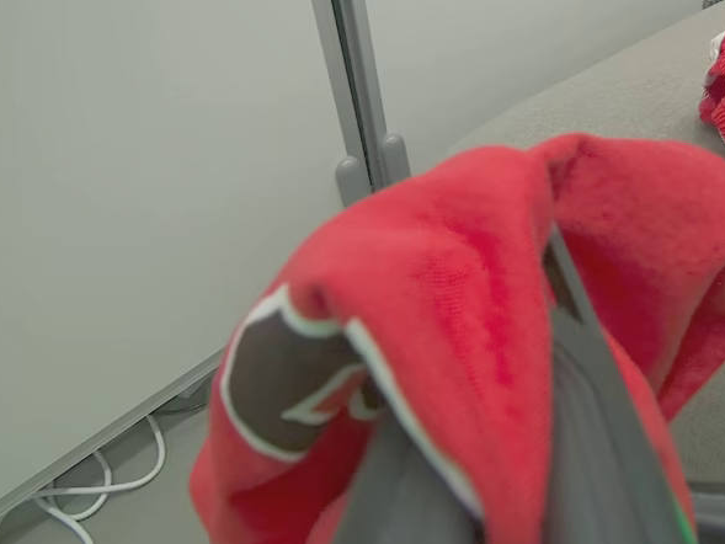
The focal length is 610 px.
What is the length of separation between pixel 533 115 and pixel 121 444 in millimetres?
656

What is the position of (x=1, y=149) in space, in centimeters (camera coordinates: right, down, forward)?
(-31.4, -11.2, 61.0)

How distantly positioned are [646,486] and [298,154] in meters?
0.768

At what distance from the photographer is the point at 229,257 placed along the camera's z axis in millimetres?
802

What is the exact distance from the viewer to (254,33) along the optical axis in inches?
27.38

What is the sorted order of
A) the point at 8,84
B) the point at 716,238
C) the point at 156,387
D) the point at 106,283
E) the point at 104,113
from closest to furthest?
the point at 716,238
the point at 8,84
the point at 104,113
the point at 106,283
the point at 156,387

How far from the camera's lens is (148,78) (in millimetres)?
654

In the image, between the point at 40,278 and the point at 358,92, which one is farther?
the point at 358,92

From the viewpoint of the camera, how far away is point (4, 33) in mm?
570

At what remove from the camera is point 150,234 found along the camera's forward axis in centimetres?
72.9

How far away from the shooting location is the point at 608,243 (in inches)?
4.03

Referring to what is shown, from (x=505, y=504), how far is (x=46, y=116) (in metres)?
0.653

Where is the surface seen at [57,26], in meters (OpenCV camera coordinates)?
(-0.269, -0.221, 0.589)

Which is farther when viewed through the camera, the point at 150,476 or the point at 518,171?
the point at 150,476

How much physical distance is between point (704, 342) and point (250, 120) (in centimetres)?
67.5

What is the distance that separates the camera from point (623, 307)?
10.9cm

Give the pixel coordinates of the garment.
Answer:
(462, 256)

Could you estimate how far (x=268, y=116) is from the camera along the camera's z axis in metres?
0.750
